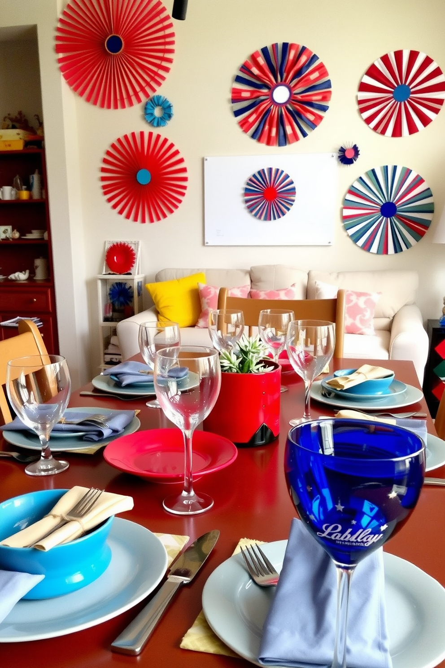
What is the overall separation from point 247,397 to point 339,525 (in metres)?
0.54

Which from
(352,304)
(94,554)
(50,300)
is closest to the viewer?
(94,554)

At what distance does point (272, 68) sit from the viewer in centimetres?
373

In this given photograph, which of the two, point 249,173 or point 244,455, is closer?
point 244,455

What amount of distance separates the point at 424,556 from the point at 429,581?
0.09m

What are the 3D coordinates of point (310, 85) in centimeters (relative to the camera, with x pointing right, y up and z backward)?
(62, 174, -371)

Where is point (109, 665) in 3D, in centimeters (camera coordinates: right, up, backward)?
(-9, -27, -43)

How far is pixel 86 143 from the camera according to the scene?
4.10 metres

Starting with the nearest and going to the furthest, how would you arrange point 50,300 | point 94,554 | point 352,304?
point 94,554
point 352,304
point 50,300

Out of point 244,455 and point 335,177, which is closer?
point 244,455

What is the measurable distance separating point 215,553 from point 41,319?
379 centimetres

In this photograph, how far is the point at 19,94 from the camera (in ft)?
14.0

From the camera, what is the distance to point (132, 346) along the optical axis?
3348 mm

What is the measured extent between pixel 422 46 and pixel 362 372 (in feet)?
10.6

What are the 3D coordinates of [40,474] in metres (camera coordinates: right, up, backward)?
(-0.28, -0.21, -0.81)

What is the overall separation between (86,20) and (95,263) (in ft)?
5.76

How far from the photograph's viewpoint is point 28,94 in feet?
13.9

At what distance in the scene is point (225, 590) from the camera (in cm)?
49

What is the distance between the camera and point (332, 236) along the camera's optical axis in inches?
152

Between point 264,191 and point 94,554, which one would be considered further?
point 264,191

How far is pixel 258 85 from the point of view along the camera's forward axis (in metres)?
3.78

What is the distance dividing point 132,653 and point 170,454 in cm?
42

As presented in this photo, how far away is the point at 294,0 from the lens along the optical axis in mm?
3627
